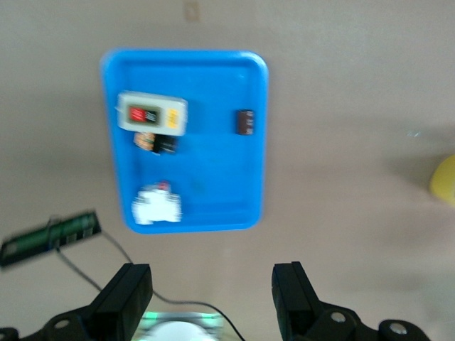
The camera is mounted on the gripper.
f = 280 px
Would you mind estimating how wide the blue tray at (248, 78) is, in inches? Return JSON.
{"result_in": 10.5}
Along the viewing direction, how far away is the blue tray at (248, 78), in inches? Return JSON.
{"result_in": 18.7}
